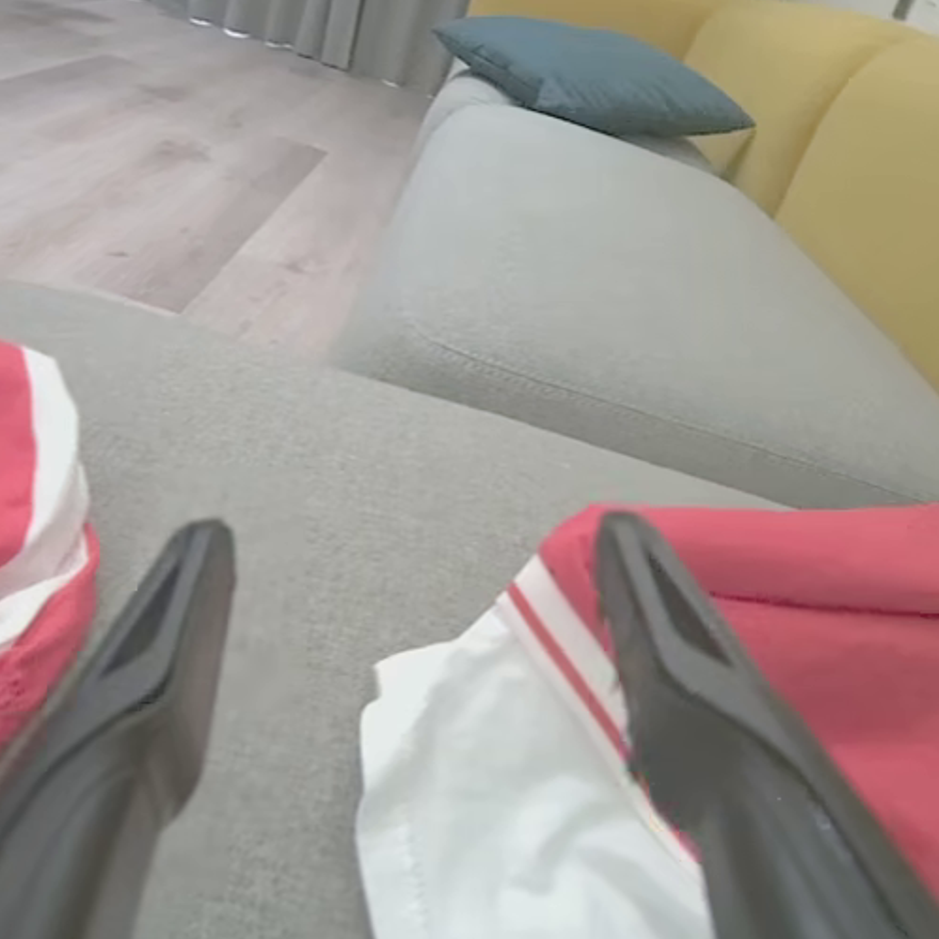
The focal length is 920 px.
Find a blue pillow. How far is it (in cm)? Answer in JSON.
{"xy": [580, 74], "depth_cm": 163.0}
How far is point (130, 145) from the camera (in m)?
1.928
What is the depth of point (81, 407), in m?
0.375
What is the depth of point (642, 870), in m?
0.247
